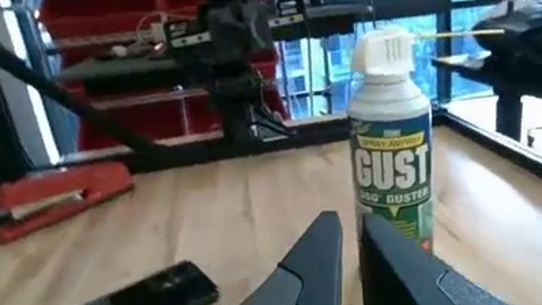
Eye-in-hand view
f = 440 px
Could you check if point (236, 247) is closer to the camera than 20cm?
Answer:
No.
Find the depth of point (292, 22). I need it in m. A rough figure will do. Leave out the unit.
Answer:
0.59
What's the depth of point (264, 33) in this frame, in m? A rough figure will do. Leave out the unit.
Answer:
0.56
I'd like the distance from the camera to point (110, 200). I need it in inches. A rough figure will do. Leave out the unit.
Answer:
25
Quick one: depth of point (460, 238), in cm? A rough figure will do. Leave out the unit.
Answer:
42
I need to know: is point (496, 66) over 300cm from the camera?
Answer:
No.
